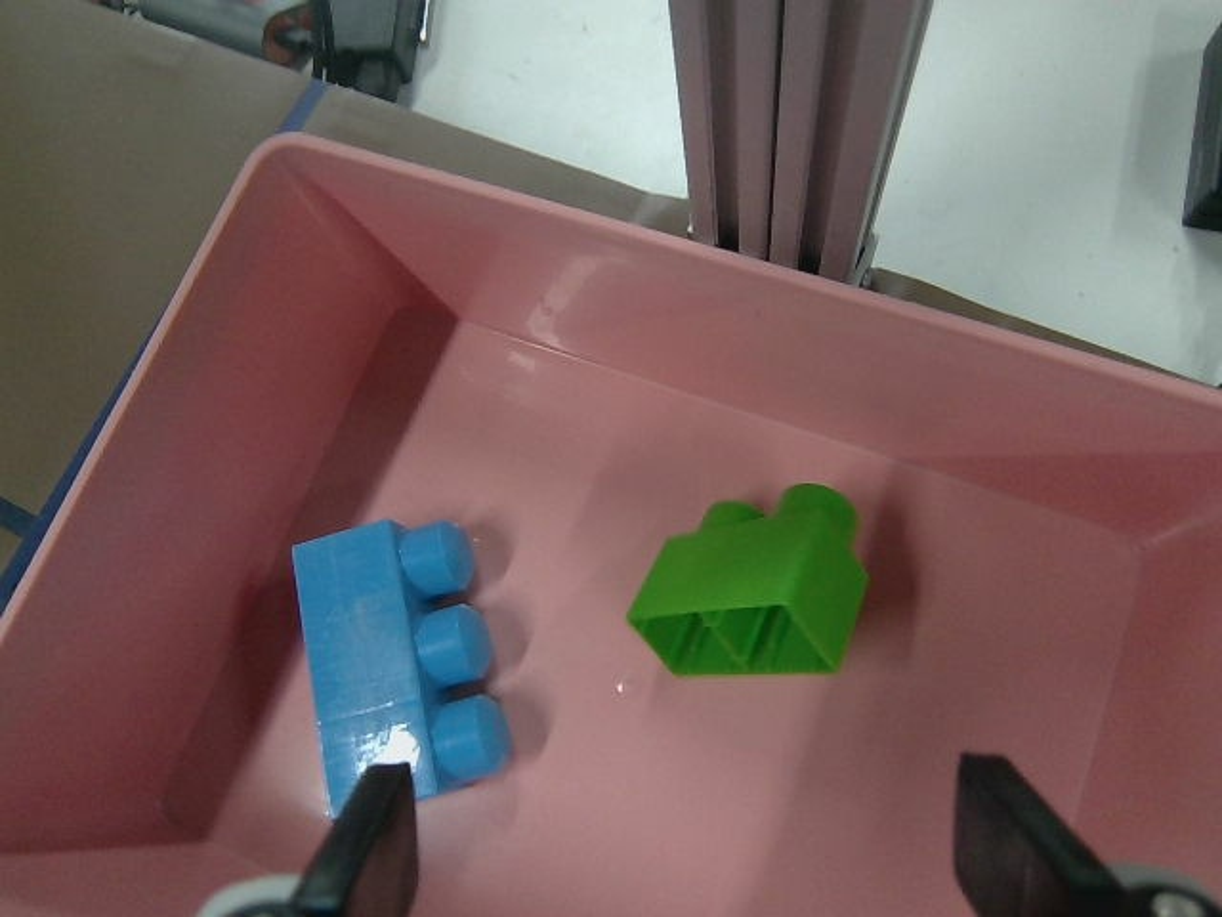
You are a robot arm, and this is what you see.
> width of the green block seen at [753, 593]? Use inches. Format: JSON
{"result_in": 2.9}
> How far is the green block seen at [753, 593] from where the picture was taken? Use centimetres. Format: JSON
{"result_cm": 26.7}
